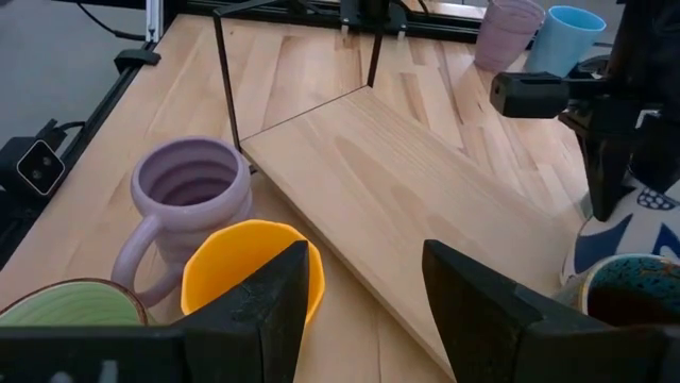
Sideways move to line up with the orange mug seen at (237, 250), please. (Unit: centimeters) No need to be exact. Leave out the unit. Positive means right. -9
Please state the horizontal and vertical adjustment that aligns the gripper's axis with the teal mug seen at (624, 292). (Unit: centimeters) No need to be exact. Leave out the unit. Use signs: + is right and up. [16, -7]
From the fingertips, how far forward (along the gripper axis) is the orange mug seen at (237, 250)? (Unit: centimeters) No need to be exact. Leave out the unit. 13
Determine if the end effector, advanced 4 cm along its pointing direction, would still be short of the teal mug seen at (624, 292). Yes or no? Yes.
